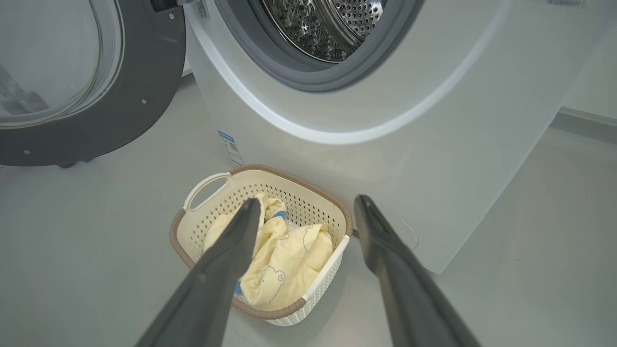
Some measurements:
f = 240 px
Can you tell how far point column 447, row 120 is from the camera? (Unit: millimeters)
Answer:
234
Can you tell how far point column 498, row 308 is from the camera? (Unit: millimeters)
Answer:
378
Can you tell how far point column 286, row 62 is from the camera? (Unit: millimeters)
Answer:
367
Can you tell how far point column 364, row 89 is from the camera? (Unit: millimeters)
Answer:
295
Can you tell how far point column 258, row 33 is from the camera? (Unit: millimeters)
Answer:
377
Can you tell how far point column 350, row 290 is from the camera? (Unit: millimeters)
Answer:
419
